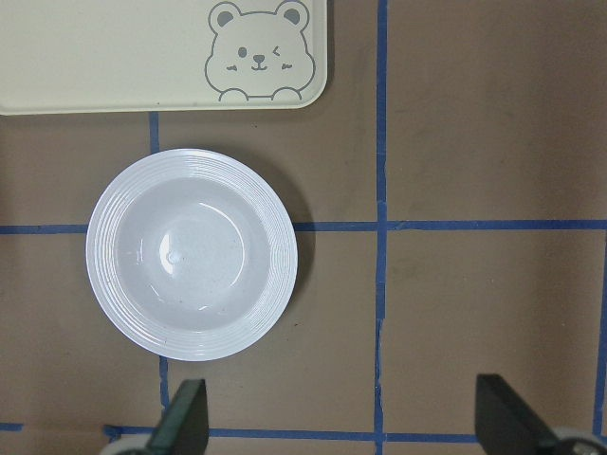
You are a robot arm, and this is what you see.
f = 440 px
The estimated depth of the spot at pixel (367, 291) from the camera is 479 millimeters.
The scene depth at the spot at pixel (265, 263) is 464 millimeters.
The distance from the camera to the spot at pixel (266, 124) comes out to 466 millimeters.
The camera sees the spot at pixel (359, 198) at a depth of 469 millimeters.
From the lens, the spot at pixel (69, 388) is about 513 millimeters away.
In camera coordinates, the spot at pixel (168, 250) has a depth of 482 millimeters.
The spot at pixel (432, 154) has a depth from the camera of 460 millimeters.
